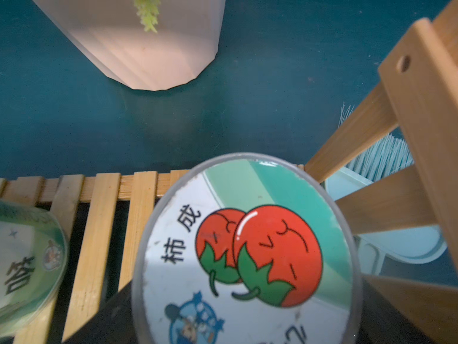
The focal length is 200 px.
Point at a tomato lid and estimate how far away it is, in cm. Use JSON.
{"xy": [248, 279], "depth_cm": 6.6}
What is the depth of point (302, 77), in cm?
25.5
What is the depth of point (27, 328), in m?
0.133
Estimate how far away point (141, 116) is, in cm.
21.8
